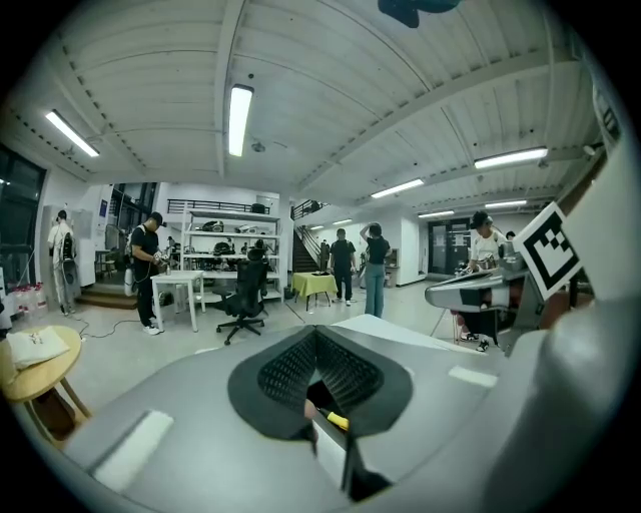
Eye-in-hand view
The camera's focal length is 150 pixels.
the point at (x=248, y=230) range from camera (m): 2.91
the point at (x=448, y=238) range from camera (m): 5.10
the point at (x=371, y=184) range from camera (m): 3.58
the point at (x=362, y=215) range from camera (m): 5.82
